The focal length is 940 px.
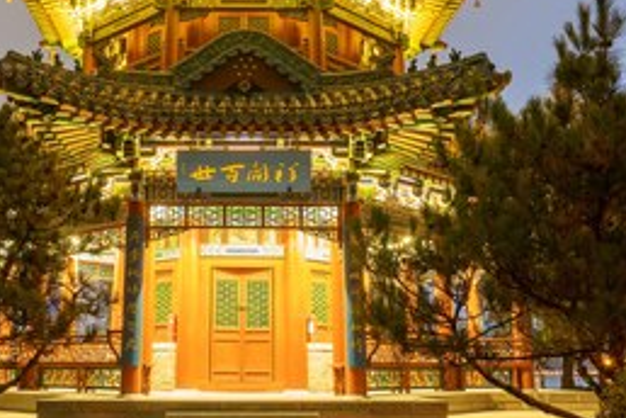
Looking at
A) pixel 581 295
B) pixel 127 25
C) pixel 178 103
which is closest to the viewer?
pixel 581 295

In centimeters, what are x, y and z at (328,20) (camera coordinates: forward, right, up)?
(1834, 30, 370)

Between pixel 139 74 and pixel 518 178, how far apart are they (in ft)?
32.9

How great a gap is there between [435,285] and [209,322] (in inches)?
320

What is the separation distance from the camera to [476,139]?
8.73 metres

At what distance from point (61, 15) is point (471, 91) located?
32.5 ft

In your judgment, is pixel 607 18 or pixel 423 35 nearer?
pixel 607 18

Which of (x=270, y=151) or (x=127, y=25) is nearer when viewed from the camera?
(x=270, y=151)

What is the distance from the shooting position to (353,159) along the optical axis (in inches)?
616

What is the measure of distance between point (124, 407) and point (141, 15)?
828cm

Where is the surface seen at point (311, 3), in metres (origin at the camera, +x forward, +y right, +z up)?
(17.98, -0.04, 3.96)

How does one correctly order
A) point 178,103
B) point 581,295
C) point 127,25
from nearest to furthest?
1. point 581,295
2. point 178,103
3. point 127,25

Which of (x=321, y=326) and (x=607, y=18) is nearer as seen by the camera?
(x=607, y=18)

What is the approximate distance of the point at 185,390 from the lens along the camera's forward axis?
1611 centimetres

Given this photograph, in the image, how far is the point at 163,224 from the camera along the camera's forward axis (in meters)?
15.5

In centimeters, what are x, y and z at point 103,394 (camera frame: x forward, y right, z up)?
(1506, -339, -298)

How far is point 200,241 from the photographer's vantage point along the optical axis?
1662cm

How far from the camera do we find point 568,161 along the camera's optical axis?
8026 mm

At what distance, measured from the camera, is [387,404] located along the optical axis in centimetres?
1384

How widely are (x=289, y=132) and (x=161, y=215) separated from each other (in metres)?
2.59

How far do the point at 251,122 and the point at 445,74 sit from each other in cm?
315

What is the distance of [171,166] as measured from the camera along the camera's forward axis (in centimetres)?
1570

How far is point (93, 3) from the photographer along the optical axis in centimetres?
1915
